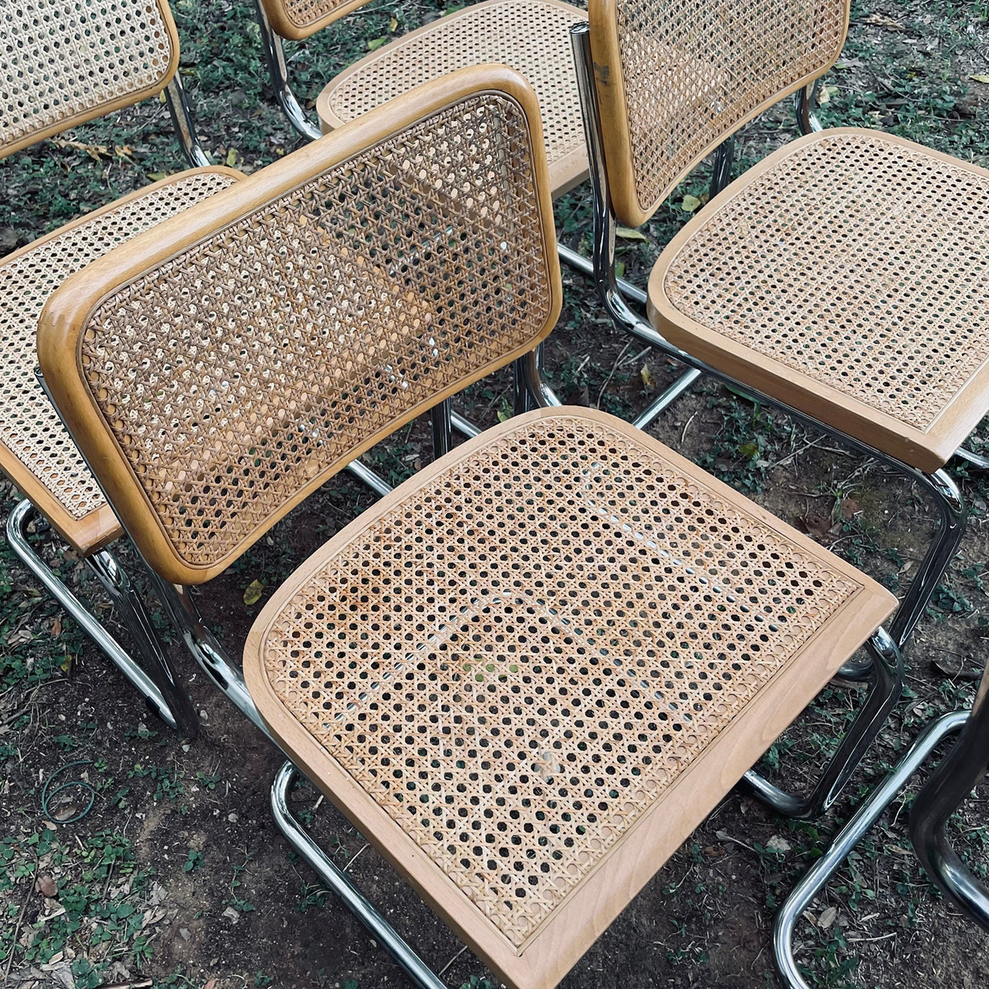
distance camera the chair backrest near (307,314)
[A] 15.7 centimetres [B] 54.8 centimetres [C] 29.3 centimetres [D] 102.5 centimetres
[D] 102.5 centimetres

